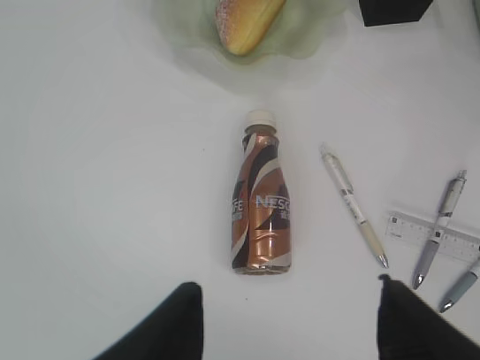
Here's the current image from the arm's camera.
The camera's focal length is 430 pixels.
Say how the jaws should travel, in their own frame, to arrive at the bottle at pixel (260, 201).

Left 26 millimeters / down 75 millimeters / forward 275 millimeters

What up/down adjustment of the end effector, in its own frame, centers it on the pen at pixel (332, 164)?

Down 62 millimeters

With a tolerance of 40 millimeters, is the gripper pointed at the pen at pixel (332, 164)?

No

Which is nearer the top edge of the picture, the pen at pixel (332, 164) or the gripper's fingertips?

The pen at pixel (332, 164)

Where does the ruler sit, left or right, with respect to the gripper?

Right

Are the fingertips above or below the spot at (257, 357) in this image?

Above

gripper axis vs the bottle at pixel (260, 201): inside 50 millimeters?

No

